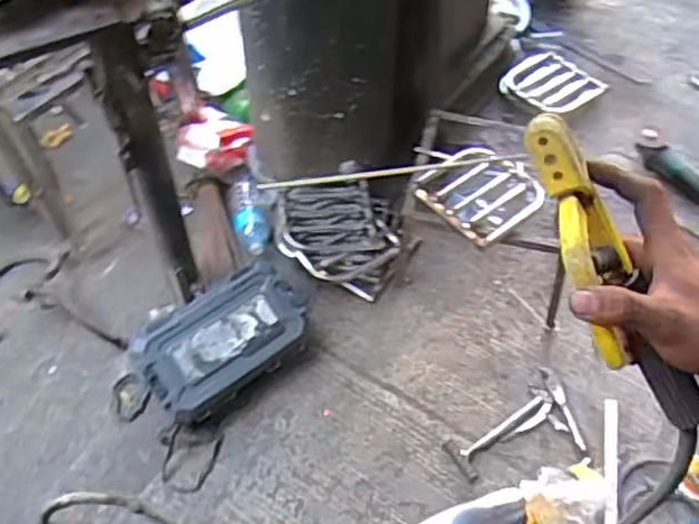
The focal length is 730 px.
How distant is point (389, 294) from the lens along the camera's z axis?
6.106ft

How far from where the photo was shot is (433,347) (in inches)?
69.88

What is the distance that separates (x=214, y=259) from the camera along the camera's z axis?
6.369ft

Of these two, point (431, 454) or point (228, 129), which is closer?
point (431, 454)

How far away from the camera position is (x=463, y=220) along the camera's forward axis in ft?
5.316

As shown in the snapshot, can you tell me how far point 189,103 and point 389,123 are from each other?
59.5 cm

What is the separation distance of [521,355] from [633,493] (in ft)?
1.253

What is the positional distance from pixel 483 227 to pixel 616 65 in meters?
1.151

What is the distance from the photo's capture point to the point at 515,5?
249.6 cm

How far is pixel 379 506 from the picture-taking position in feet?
5.063

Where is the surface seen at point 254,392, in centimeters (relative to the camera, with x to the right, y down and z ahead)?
(-22.0, 29.9, 169.9)

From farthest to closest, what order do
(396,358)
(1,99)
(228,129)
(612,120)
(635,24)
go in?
1. (635,24)
2. (612,120)
3. (228,129)
4. (396,358)
5. (1,99)

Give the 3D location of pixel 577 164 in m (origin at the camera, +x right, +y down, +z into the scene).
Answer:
(0.157, -0.067, 0.503)

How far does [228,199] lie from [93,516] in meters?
0.919

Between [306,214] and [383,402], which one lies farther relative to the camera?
[306,214]

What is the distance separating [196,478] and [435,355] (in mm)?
611

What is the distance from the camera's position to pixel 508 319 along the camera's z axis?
1.813 m

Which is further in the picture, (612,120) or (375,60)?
(612,120)

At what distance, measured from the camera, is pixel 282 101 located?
1.759 metres

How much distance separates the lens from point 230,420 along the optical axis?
1.662 meters

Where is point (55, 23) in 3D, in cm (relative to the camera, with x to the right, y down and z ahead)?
(-44.3, -36.0, 108.5)

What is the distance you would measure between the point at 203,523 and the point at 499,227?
87.7cm

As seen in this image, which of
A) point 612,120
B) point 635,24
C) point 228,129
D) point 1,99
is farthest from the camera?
point 635,24
